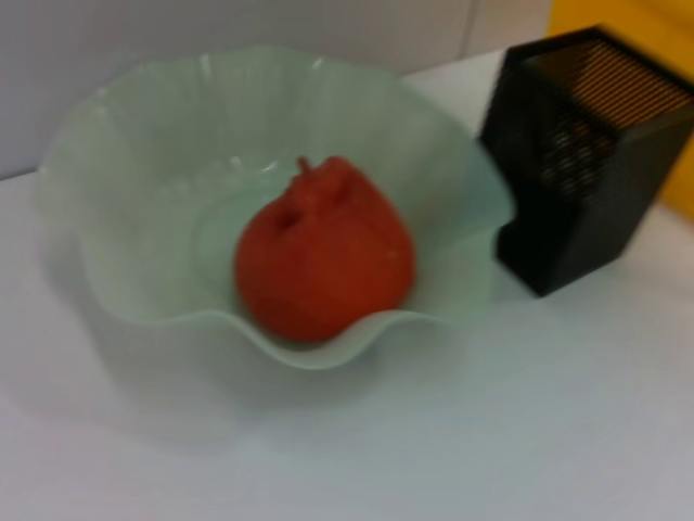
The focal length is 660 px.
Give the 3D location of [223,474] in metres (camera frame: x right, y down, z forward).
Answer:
(-0.054, 0.099, 0.311)

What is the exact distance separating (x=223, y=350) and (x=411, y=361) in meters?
0.105

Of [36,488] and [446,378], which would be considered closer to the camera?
[36,488]

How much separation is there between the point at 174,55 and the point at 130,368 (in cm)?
19.6

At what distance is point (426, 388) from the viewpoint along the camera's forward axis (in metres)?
0.364

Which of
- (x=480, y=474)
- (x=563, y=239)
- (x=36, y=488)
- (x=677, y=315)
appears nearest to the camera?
(x=36, y=488)

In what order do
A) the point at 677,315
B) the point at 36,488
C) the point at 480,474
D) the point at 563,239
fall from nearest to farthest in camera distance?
the point at 36,488 < the point at 480,474 < the point at 563,239 < the point at 677,315

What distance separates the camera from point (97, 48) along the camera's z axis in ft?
1.306

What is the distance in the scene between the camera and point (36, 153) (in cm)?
42.6

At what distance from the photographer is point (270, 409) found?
0.343 m

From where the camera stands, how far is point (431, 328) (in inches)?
15.56

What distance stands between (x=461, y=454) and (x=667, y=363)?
0.158 m

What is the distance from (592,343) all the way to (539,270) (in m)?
0.054

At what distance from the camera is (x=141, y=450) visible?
313 mm

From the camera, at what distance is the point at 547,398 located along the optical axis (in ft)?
1.216

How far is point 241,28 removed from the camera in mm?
422

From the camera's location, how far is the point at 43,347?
1.146 feet

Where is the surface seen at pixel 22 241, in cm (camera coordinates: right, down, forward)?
(-19.2, -1.3, 40.3)

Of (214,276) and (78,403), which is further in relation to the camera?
(214,276)

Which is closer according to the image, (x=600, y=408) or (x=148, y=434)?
(x=148, y=434)

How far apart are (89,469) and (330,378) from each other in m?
0.127

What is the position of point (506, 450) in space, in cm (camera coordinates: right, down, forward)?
(8.6, 9.7, 34.4)

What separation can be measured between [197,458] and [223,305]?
3.84 inches
